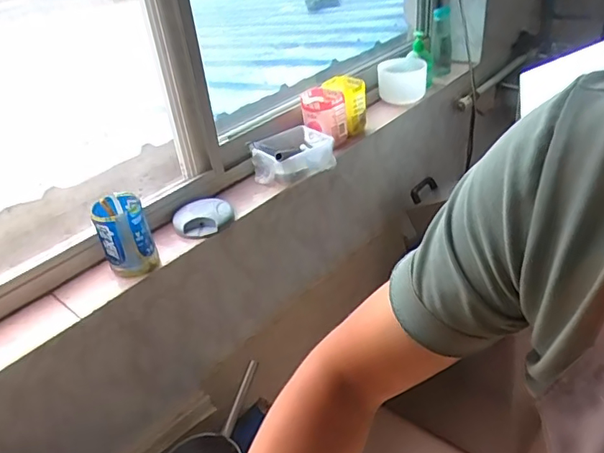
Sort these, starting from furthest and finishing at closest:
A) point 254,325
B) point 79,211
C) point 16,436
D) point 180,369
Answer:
point 254,325, point 180,369, point 79,211, point 16,436

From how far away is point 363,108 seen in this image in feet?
4.11

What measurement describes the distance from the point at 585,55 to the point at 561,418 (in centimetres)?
87.9

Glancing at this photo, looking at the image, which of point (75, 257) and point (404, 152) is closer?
point (75, 257)

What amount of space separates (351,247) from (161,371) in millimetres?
592

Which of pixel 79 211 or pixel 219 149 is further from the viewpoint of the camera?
pixel 219 149

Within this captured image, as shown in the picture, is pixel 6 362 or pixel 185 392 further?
pixel 185 392

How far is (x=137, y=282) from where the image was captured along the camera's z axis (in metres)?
0.89

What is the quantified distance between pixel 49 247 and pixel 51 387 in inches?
9.33

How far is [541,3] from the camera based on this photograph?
6.250 feet

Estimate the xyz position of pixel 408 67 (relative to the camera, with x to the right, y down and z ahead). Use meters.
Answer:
(0.304, -0.454, 1.451)

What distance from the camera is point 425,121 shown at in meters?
1.42

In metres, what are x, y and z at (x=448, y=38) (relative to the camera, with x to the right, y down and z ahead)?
(0.445, -0.572, 1.550)

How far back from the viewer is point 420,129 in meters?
1.40

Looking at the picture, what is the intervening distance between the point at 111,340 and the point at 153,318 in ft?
0.28

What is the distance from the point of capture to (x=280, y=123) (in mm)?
1198

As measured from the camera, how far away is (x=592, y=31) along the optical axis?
76.42 inches

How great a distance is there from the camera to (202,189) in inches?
42.06

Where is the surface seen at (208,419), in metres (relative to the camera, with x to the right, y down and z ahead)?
(-0.199, 0.413, 1.090)

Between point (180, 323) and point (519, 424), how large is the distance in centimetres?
105.8

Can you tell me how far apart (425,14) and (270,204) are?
33.63 inches

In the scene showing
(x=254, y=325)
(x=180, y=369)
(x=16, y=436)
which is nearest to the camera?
(x=16, y=436)

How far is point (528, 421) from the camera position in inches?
58.27
